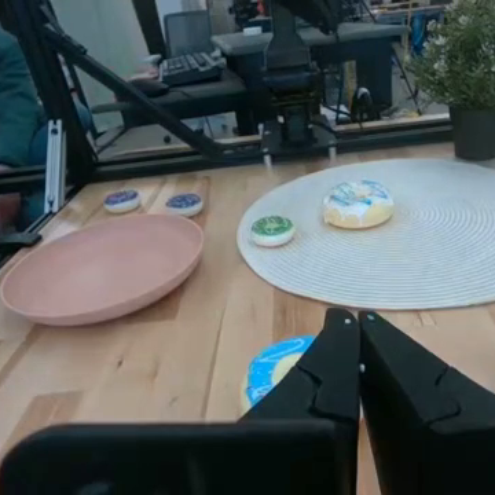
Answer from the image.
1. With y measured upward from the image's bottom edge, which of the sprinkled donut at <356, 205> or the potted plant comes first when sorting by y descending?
the potted plant
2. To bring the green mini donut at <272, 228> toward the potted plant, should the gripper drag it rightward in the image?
yes
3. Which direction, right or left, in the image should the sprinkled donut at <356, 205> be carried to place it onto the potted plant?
right
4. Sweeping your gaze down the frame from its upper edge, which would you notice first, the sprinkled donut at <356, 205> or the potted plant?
the potted plant
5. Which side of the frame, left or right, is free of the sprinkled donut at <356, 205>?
left
